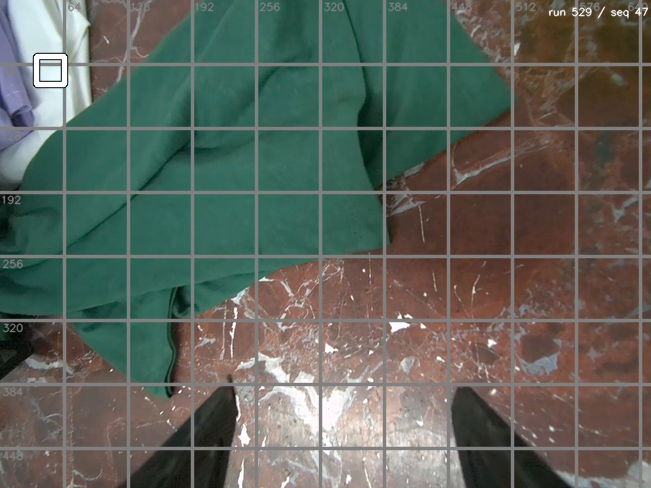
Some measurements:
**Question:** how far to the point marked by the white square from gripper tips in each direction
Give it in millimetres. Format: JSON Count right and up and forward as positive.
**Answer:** {"right_mm": -286, "up_mm": 99, "forward_mm": 266}

